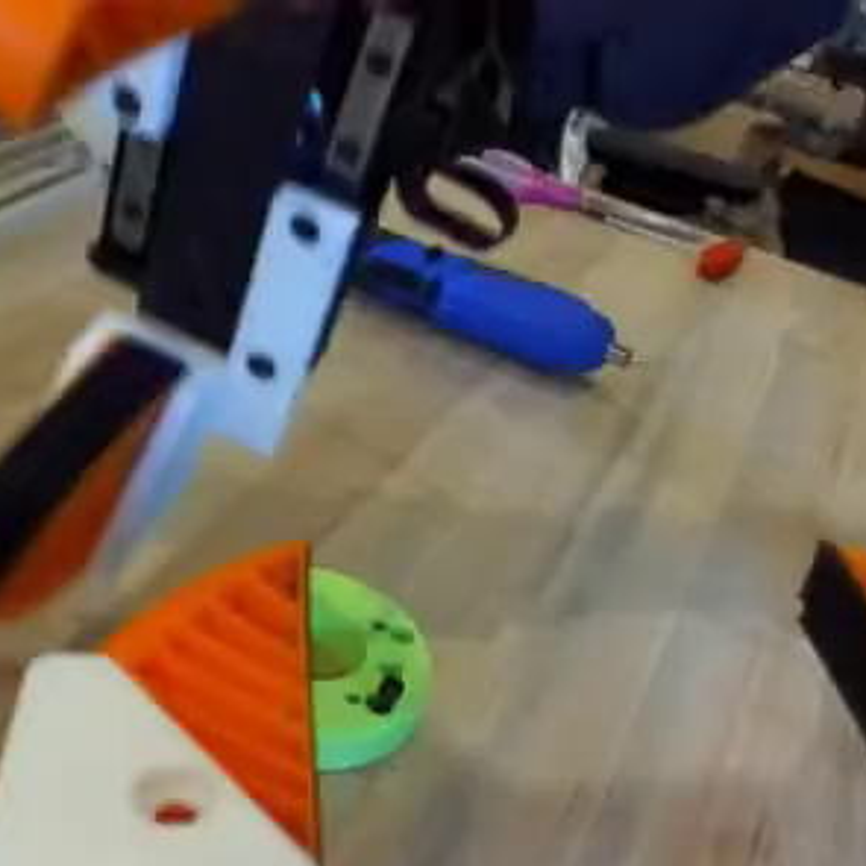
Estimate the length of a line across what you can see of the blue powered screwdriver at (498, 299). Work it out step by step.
Real span ≈ 4.2 cm
Endpoints: (484, 343), (507, 274)
Apparent span = √((507 − 484)² + (343 − 274)²) = 73 px
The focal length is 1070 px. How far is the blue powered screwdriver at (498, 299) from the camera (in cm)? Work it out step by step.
Depth = focal length × real span / apparent span = 1070 × 4.2 / 73 = 61.6 cm
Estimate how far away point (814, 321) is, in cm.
78.2
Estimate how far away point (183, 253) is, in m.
0.242
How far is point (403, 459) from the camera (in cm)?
53.0
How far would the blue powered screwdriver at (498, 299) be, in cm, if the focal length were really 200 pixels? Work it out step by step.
Depth = focal length × real span / apparent span = 200 × 4.2 / 73 = 11.5 cm
